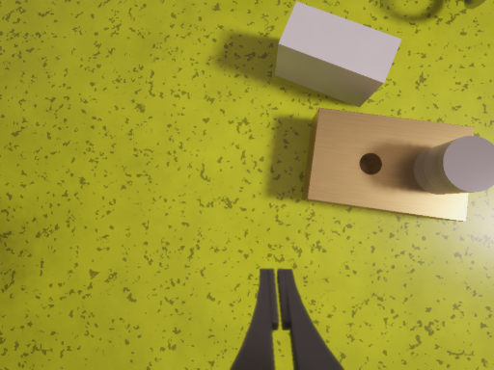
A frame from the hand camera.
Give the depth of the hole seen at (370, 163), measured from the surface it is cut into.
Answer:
approx. 1.1in
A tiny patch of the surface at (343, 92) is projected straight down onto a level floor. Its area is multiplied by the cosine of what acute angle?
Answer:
approx. 90 deg
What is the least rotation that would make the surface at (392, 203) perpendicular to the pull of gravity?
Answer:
approx. 0 deg
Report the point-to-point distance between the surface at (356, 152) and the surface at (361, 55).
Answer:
approx. 3.5in
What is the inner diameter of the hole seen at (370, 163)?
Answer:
approx. 0.8in
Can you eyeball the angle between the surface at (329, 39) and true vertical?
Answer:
approx. 90 deg
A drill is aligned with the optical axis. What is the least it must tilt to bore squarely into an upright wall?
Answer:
approx. 85 deg
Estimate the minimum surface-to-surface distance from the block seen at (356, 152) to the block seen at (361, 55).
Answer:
approx. 0.8in
